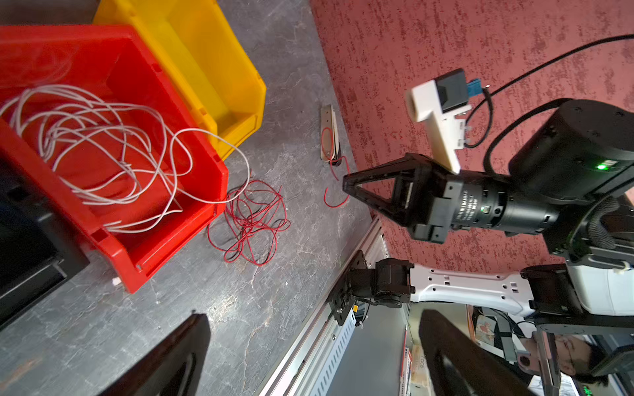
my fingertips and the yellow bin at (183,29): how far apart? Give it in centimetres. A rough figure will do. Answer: 37cm.
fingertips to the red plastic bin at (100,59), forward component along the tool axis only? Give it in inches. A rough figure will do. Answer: 6in.
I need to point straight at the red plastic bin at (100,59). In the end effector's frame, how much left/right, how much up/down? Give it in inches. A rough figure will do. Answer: 7in to the left, 4in up.
